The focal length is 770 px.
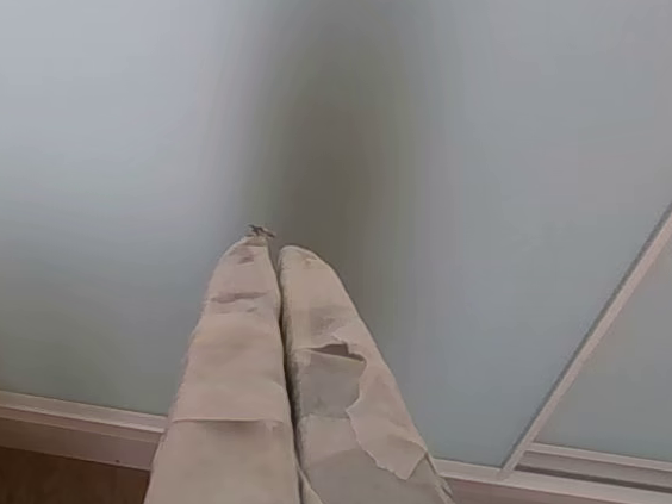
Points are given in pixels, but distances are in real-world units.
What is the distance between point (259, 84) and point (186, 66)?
0.051m

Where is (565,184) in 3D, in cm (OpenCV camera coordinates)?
(15.9, -4.6, 59.0)

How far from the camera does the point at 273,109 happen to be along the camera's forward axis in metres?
0.552

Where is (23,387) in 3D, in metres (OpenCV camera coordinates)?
(-0.337, 0.146, 0.780)

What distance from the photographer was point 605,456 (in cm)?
83.7

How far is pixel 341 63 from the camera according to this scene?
1.732 feet

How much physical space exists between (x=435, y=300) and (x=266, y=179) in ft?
0.610

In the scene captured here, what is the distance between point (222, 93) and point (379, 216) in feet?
0.512

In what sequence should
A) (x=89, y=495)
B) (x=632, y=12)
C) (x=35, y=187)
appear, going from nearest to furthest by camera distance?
1. (x=632, y=12)
2. (x=35, y=187)
3. (x=89, y=495)

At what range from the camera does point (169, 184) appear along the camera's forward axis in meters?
0.596

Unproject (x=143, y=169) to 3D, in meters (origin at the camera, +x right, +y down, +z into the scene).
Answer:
(-0.150, -0.063, 0.587)

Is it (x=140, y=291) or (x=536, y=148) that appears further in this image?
(x=140, y=291)

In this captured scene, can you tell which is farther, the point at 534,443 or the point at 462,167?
the point at 534,443

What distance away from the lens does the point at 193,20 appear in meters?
0.508

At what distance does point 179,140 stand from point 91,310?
8.52 inches

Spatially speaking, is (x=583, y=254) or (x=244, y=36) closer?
(x=244, y=36)

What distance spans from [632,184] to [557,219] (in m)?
0.055

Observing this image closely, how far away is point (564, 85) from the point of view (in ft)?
1.763

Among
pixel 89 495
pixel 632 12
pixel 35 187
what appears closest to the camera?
pixel 632 12

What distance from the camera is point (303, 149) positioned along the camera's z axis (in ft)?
1.879

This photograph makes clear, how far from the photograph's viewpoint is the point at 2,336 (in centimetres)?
72.4

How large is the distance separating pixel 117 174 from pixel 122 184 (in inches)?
0.40

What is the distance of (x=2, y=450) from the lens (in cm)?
82.3
